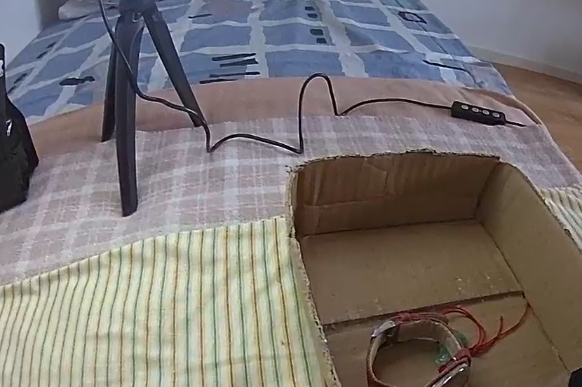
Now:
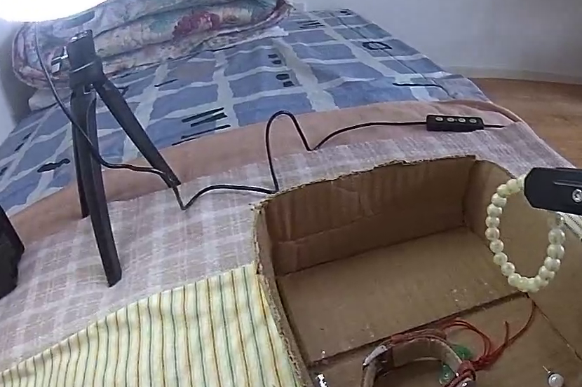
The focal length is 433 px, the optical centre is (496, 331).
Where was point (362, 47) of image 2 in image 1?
[397, 16]
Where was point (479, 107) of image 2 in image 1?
[503, 101]
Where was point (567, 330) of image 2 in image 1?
[554, 334]
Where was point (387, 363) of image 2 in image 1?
[392, 337]
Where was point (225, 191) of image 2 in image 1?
[250, 141]
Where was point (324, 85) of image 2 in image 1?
[356, 48]
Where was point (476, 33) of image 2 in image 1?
[508, 20]
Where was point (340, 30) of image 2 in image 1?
out of view
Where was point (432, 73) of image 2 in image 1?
[462, 57]
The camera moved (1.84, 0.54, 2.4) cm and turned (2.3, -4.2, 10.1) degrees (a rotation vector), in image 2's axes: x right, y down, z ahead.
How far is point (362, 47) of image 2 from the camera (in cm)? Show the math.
Same point in image 1: (397, 16)
Lens distortion: too large to triangulate
Depth by eye ~ 75.0 cm
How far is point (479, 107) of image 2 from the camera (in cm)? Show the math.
Same point in image 1: (503, 101)
Lens distortion: too large to triangulate
Depth by eye ~ 54.5 cm
